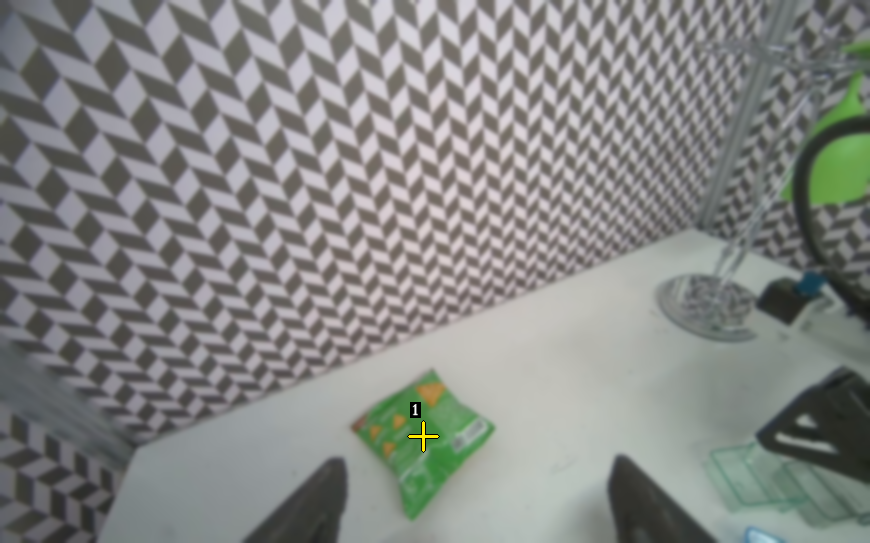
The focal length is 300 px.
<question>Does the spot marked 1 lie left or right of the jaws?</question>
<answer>left</answer>
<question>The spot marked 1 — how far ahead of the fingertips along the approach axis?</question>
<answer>approximately 18.7 cm</answer>
